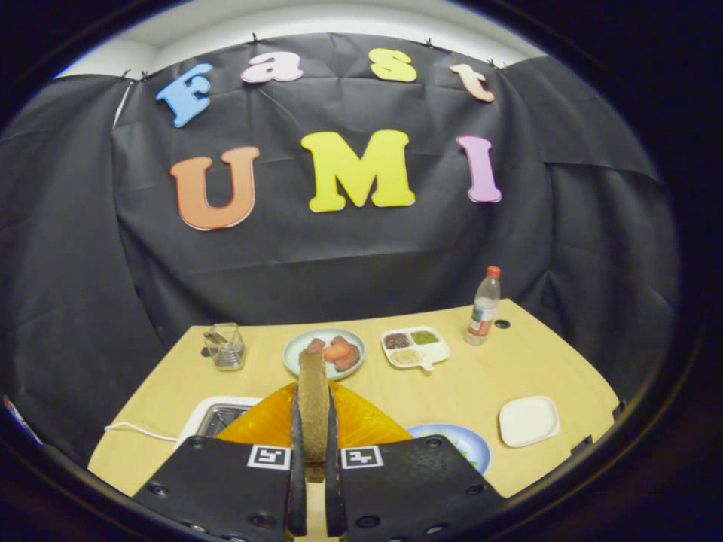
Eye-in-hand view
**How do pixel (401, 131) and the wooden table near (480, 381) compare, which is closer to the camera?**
The wooden table near (480, 381).

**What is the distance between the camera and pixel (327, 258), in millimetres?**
Roughly 797 millimetres.

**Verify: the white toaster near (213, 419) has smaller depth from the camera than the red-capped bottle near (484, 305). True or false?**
True.

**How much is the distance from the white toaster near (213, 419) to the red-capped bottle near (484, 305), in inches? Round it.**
Roughly 24 inches.

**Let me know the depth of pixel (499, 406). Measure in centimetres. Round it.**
Roughly 36 centimetres.

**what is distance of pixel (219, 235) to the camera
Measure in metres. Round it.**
Roughly 0.70 metres.

